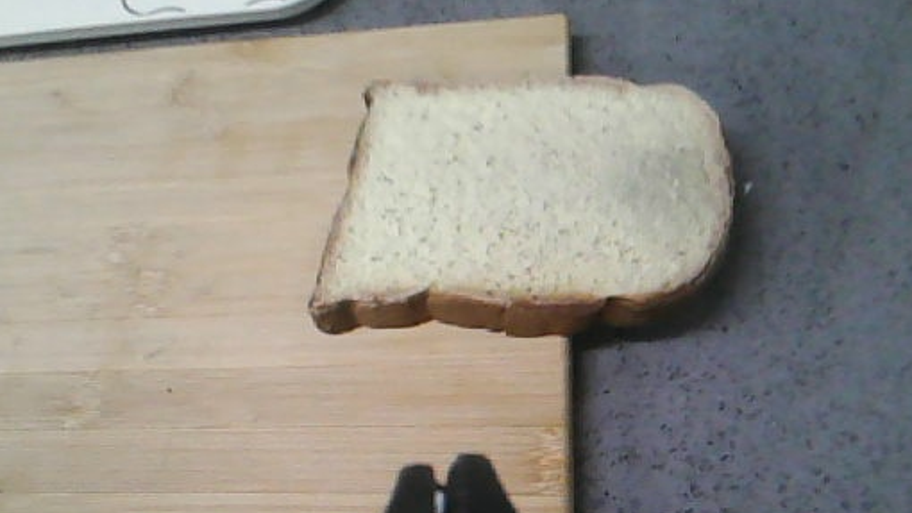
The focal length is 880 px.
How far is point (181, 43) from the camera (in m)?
0.444
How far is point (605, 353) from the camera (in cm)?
30.5
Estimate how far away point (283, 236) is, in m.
0.340
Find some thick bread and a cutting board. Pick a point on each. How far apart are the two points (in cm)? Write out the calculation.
Thick bread: pixel (528, 208), depth ≈ 30.5 cm
Cutting board: pixel (108, 383), depth ≈ 31.5 cm
Offset in the image plane ≈ 16.1 cm
Depth offset = 31.5 - 30.5 = 1.0 cm
Distance = sqrt(offset in the image plane^2 + depth offset^2) = sqrt(16.1^2 + 1.0^2) = 16.1 cm
